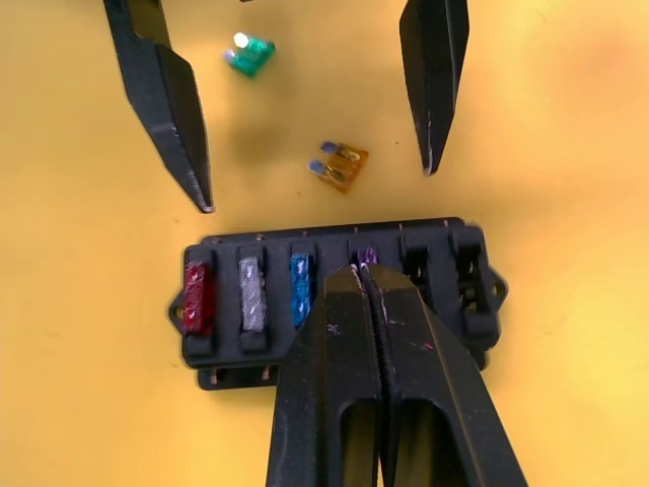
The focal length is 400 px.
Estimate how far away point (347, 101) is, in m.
0.158
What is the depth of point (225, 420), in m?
0.124
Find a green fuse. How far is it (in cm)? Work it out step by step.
Location: (250, 56)
Edges: (239, 72), (257, 37)
Size in pixels = sqrt((257 - 239)^2 + (72 - 37)^2) = 39 px
Physical size: about 1.7 cm
Depth = focal length * physical size / size in pixels = 400 * 1.7 / 39 = 17.4 cm
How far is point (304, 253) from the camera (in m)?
0.118
